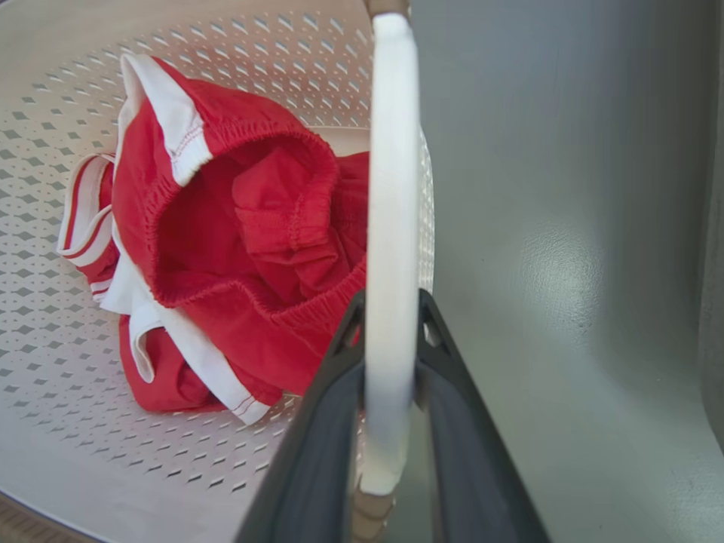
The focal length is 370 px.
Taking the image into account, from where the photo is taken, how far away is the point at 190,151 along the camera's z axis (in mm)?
155

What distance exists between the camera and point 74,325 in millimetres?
272

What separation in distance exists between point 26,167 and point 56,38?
9.7cm

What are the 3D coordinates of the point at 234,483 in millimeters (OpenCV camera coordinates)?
(-59, 99, 174)

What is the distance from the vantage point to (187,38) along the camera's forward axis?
0.191 metres

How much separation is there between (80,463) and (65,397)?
77 mm

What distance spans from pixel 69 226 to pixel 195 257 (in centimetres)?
14.2

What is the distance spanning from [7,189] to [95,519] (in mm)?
217

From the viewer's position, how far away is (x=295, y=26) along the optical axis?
17.5 cm

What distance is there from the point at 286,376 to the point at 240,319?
3.9 cm

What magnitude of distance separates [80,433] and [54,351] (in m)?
0.081

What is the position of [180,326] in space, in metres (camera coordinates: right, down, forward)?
(-0.102, 0.031, 0.212)

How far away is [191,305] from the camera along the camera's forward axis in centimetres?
20.3

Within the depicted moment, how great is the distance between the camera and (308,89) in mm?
214

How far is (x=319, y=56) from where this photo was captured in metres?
0.188

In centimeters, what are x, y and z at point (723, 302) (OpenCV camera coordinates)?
(20.1, 1.7, 19.2)

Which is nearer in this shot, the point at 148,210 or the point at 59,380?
the point at 148,210

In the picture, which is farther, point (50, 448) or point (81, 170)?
point (81, 170)

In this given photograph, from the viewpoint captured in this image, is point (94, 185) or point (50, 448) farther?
point (94, 185)

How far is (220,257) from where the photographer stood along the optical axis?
0.648 ft

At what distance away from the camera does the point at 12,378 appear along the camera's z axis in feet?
0.763
